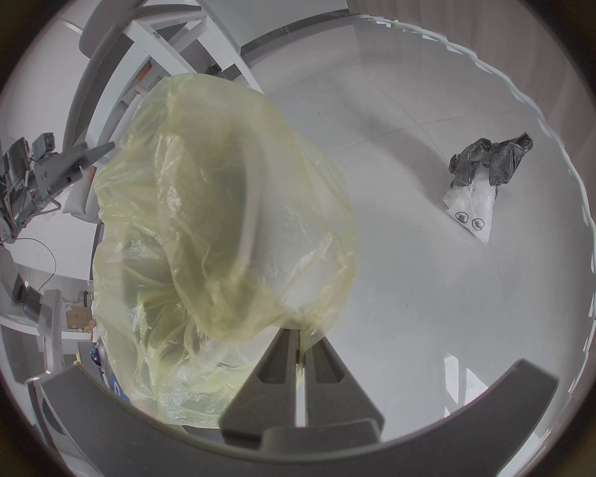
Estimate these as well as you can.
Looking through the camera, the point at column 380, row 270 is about 10.2in away.
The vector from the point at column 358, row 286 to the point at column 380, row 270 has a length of 1.8in.
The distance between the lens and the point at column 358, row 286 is 10.5in.
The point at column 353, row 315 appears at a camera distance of 10.2in.
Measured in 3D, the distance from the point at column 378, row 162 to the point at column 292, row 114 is 12.9in.
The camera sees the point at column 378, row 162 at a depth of 11.8in.
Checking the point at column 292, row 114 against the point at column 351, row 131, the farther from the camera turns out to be the point at column 292, row 114.
